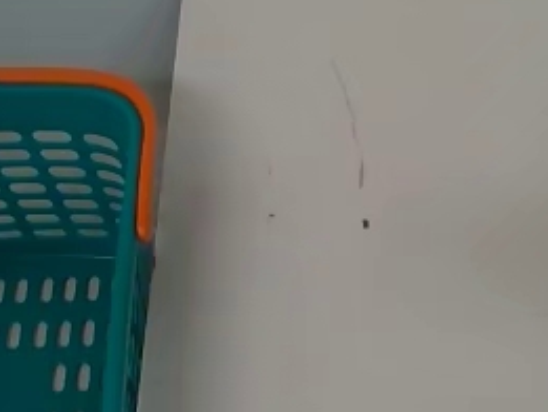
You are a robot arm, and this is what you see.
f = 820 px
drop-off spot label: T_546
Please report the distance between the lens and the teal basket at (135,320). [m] ~0.442 metres
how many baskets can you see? just one
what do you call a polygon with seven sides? a heptagon
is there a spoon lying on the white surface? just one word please no
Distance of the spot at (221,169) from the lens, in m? ~0.532 metres
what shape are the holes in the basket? they're elongated ovals with rounded ends.
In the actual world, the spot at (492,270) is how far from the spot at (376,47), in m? ~0.184 metres
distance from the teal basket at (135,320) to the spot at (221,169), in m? ~0.130 metres
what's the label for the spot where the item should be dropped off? the drop-off spot is labelled T_546.
